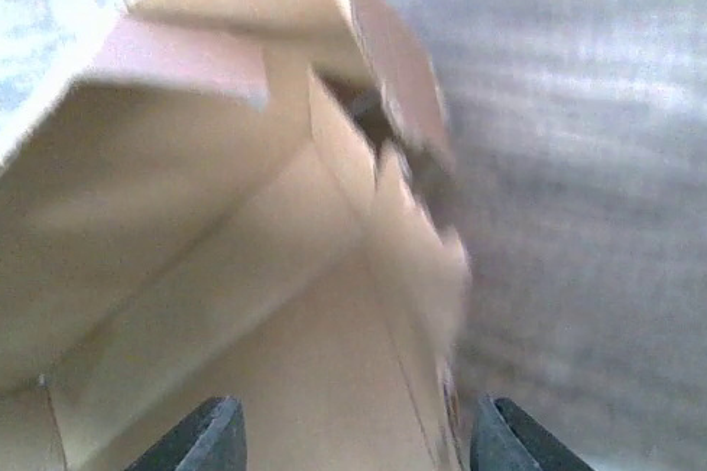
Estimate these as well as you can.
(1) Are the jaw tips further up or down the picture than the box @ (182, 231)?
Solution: Down.
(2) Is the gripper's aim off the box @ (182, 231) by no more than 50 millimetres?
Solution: No.
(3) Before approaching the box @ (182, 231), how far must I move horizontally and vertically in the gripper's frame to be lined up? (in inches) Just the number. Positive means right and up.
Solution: -2.7, -0.9
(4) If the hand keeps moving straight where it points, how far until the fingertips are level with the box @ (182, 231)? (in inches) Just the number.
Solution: 5.0
